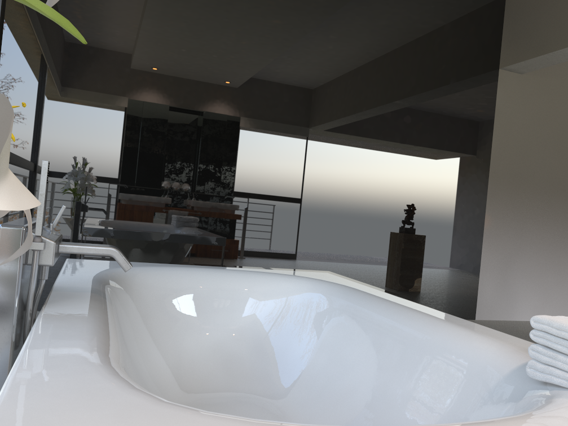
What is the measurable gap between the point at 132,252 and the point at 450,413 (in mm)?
2628

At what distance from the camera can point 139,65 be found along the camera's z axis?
348 cm

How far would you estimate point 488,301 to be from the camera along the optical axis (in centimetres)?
463

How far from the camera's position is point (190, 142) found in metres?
3.63

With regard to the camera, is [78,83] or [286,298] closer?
[286,298]

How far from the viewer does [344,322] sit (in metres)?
2.08

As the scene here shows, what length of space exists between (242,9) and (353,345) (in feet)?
9.05

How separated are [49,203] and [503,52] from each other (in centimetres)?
402

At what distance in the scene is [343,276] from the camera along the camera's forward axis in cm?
410

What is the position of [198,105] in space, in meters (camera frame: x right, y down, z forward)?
(-0.62, -0.78, 3.64)

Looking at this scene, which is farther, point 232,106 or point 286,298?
point 232,106

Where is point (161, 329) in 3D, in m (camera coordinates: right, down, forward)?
(-0.53, 0.50, 2.15)

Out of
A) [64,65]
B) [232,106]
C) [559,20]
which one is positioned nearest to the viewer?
[64,65]

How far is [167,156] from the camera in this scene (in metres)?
3.58

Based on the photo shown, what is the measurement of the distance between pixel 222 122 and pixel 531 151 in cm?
299

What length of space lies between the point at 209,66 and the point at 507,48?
273 centimetres

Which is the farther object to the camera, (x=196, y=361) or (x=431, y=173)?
(x=431, y=173)

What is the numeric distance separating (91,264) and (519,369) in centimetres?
170

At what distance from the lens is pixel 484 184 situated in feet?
15.0

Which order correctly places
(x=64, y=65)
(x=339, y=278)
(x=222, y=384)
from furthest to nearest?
(x=64, y=65), (x=339, y=278), (x=222, y=384)

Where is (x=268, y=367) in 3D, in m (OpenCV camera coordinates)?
(-0.07, 0.68, 2.21)

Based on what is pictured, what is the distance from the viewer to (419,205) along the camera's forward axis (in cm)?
433

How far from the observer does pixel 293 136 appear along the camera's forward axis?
3903 millimetres
